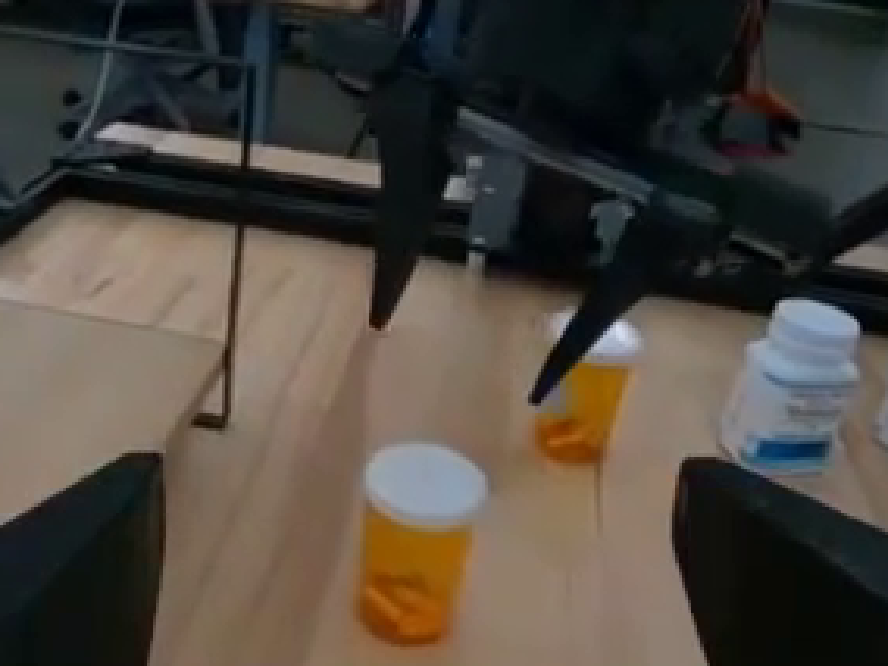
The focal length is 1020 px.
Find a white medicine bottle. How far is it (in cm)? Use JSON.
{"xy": [795, 386], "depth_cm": 49.9}
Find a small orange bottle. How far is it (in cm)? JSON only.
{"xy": [580, 408], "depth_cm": 50.4}
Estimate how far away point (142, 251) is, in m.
0.69
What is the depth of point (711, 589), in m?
0.10
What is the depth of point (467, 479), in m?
0.38
